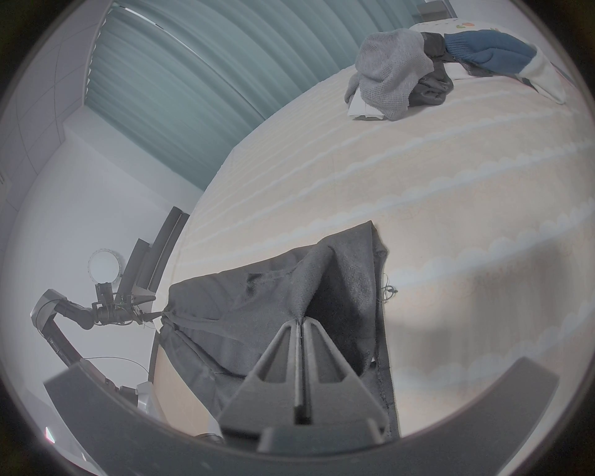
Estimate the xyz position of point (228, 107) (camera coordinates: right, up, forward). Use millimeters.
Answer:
(-643, 1224, 1173)

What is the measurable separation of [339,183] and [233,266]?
22.5 cm

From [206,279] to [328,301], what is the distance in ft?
0.88

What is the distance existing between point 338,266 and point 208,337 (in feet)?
0.79

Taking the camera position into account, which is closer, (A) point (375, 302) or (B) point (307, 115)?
(A) point (375, 302)

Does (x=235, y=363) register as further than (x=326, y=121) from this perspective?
No

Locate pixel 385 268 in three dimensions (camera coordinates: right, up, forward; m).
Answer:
(0.075, -0.026, 0.125)

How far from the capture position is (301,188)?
0.853 feet

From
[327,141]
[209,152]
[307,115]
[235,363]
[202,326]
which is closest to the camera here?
[235,363]

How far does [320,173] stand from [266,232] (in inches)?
5.16

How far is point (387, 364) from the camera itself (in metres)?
0.09

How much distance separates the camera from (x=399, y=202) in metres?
0.14

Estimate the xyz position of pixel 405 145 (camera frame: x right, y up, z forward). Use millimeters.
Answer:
(141, 120, 166)

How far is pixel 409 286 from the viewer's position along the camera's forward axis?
10.6cm

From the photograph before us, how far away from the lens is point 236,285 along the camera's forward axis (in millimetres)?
227

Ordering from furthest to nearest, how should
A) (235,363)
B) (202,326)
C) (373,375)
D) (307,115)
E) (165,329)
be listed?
(307,115) → (165,329) → (202,326) → (235,363) → (373,375)

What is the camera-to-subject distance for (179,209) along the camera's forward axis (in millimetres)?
1922

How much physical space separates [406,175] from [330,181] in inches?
4.07

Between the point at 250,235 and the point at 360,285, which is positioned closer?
the point at 360,285

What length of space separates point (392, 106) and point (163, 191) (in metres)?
2.62

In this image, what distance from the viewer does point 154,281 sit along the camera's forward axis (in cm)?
153.3

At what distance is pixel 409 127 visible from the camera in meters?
0.17

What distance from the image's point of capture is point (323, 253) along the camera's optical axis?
13.8 centimetres
